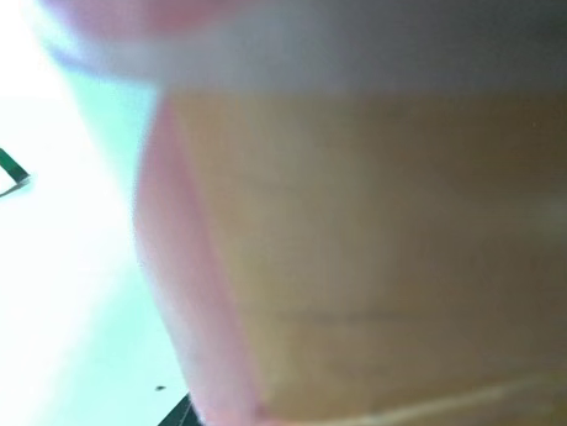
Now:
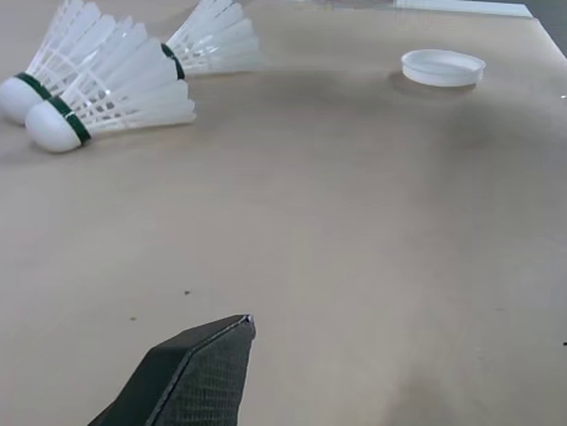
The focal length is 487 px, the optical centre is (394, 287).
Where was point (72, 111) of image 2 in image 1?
out of view
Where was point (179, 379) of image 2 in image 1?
on the gripper
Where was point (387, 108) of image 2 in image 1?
hidden
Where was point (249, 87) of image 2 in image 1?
hidden
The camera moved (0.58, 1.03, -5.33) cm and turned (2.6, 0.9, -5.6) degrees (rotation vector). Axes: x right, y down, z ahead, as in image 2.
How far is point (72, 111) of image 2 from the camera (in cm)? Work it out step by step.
Match in image 1: out of view, so can't triangulate
Depth ≈ 24.1 cm
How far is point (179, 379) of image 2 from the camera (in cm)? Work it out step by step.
Match in image 1: it moves with the camera, so can't triangulate
Depth ≈ 6.8 cm
